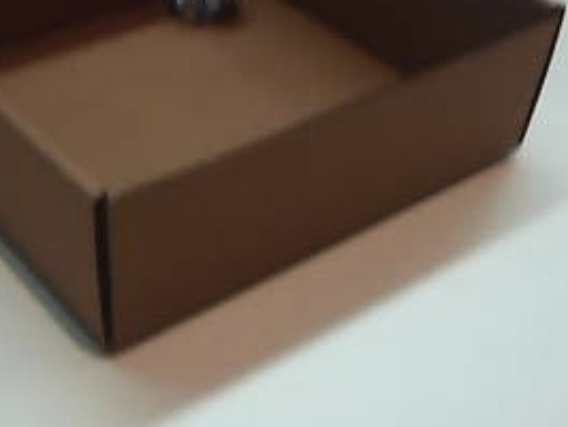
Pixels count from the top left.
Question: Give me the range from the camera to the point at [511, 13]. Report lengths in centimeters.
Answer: roughly 39.0 centimeters

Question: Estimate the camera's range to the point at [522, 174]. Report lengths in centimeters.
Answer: roughly 40.2 centimeters

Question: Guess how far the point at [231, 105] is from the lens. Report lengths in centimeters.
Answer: roughly 41.8 centimeters

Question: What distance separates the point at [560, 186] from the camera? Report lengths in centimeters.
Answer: roughly 39.8 centimeters

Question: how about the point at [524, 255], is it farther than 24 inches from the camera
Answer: no

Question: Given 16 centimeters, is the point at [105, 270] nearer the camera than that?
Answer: no

